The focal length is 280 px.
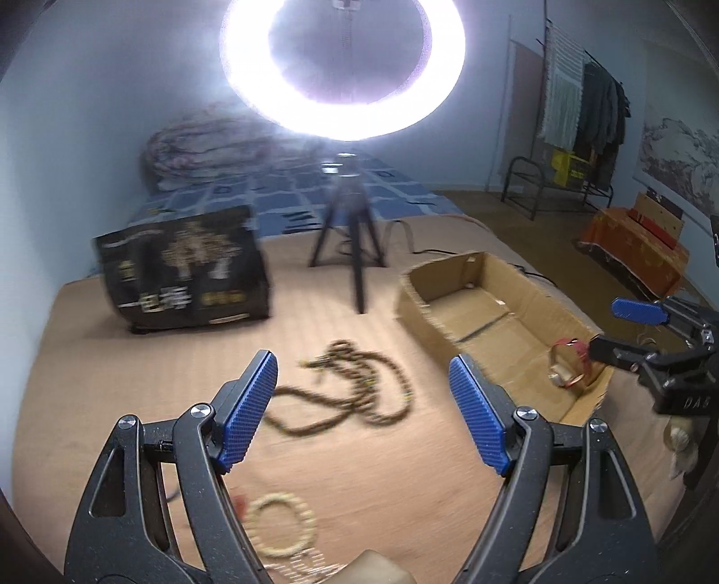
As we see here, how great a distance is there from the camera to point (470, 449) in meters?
0.212

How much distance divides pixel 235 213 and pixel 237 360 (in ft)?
0.543

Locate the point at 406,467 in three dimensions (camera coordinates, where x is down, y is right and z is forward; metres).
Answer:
(0.161, 0.041, 0.202)

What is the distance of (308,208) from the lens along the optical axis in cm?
67.4

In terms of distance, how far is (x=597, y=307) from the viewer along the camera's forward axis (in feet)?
2.883

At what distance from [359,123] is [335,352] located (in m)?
0.260

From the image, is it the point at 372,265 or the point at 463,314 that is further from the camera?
the point at 372,265

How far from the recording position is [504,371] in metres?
0.279

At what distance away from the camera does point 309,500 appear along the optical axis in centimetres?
17.4

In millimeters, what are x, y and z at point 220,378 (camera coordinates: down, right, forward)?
(105, -153, 265)

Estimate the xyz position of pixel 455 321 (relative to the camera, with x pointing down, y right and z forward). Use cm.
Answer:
(4.9, 12.4, 34.3)

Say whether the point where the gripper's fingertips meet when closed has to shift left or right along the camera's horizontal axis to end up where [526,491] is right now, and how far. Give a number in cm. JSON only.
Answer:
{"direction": "right", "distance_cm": 3.8}

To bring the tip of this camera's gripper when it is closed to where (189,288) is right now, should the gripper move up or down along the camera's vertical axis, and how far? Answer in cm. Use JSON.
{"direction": "up", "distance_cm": 2.9}

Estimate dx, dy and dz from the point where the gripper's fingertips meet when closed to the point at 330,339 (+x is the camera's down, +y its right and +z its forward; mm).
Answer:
(31, -36, 194)

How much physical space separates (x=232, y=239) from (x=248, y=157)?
80.3 cm

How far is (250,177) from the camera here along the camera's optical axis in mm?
892

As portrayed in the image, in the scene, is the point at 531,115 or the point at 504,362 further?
the point at 531,115

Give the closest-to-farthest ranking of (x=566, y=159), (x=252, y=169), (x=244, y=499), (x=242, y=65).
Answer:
(x=244, y=499), (x=242, y=65), (x=252, y=169), (x=566, y=159)

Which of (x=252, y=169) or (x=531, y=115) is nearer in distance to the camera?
(x=252, y=169)

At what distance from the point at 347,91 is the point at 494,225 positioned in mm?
1419

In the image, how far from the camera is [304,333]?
1.078 feet

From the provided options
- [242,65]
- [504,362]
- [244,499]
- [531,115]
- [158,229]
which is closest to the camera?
[244,499]

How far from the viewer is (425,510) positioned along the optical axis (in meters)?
0.168

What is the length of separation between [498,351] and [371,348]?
0.157 meters

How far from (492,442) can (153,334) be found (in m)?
0.402

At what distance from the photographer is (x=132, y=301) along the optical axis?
271 mm

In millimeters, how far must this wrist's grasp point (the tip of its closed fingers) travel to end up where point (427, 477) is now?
159
